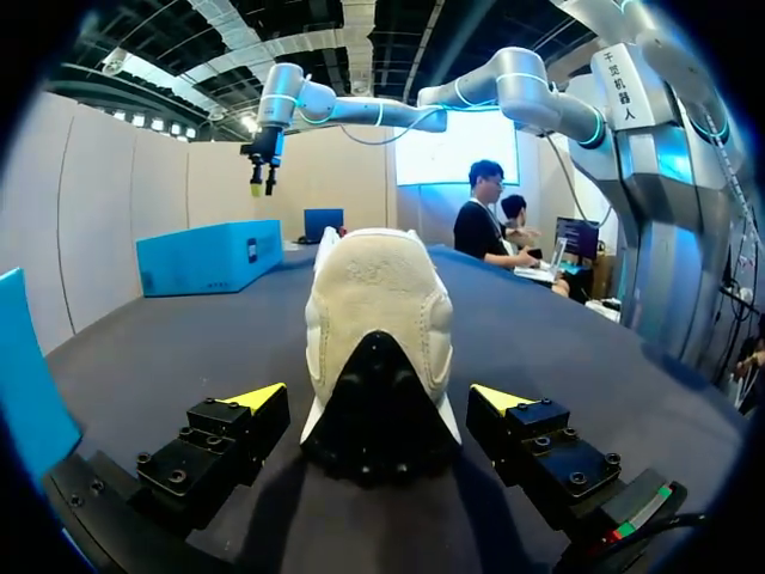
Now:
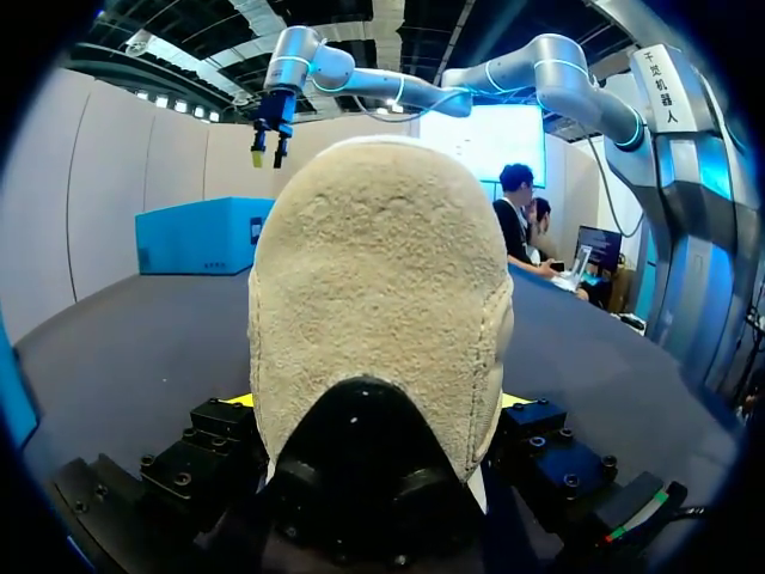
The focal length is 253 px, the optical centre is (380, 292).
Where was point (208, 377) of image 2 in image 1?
[243, 376]
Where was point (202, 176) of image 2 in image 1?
[185, 195]
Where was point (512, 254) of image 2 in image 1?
[489, 251]
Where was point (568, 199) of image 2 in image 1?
[543, 192]
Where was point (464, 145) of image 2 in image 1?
[438, 150]
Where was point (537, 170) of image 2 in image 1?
[509, 167]
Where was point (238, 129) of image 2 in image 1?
[217, 147]
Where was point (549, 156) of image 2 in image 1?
[521, 151]
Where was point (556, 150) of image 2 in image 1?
[528, 144]
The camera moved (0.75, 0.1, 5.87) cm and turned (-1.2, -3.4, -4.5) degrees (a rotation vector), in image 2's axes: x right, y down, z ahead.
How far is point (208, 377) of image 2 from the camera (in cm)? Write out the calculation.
Match in image 1: (243, 376)
Lens distortion: too large to triangulate
Depth by eye ≈ 14.3 cm
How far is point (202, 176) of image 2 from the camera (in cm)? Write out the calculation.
Match in image 1: (185, 195)
Lens distortion: too large to triangulate
Depth by eye ≈ 191.4 cm
